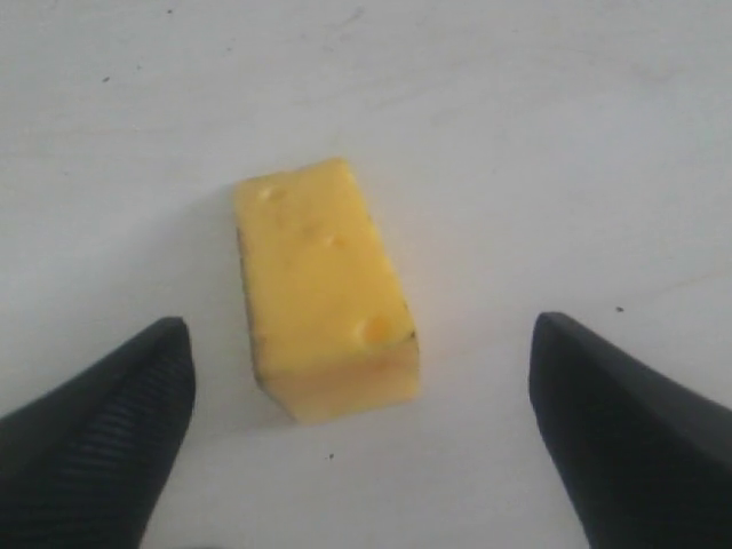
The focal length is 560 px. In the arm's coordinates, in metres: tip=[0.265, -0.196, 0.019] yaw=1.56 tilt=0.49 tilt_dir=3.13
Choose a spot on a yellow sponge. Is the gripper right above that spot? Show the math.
Yellow sponge: at (326, 292)
Going straight down, the gripper lands at: (371, 394)
Gap right in the picture ~ -0.010 m
Gap up in the picture ~ 0.023 m
Picture right, in the arm's axes = (cos(yaw), sin(yaw)) = (cos(1.56), sin(1.56)) = (0.011, 1.000)
Picture up, in the arm's axes = (-sin(yaw), cos(yaw)) = (-1.000, 0.011)
Move = gap right * picture right + gap up * picture up = -0.010 * (0.011, 1.000) + 0.023 * (-1.000, 0.011) = (-0.023, -0.010) m
Target = tip + move = (0.265, -0.196) + (-0.023, -0.010) = (0.242, -0.206) m
Length of the move = sqrt((-0.023)**2 + (-0.010)**2) = 0.025 m
Lined up (within 0.02 m)? 0.025 >= 0.02, so no
